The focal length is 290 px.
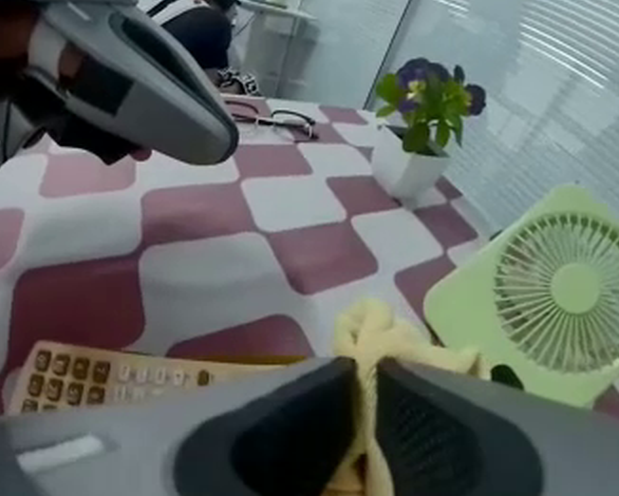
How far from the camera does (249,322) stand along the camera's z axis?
179 millimetres

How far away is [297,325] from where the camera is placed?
0.607 ft

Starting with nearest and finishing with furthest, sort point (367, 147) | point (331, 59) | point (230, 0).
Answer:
point (367, 147) < point (230, 0) < point (331, 59)

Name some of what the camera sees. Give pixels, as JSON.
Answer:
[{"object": "yellow cloth", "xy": [369, 360]}]

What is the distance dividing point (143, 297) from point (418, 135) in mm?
262

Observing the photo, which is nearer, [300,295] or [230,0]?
[300,295]

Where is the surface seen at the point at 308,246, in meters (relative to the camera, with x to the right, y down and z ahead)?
(-0.001, -0.001, 0.234)

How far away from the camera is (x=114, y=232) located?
0.636ft

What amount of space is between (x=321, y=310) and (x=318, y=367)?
9.5 cm

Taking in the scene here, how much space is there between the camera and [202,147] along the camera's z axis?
12.8 cm

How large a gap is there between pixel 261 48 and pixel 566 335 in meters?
2.029

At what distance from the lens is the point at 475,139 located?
27.48 inches

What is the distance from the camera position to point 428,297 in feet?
0.663

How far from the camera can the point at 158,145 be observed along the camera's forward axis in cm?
12.1

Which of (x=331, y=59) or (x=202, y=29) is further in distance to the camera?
(x=331, y=59)

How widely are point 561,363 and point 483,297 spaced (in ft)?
0.230

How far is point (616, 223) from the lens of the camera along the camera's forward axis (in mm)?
131

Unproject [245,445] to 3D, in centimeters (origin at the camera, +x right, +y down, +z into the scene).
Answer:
(-1.6, 4.6, 6.2)
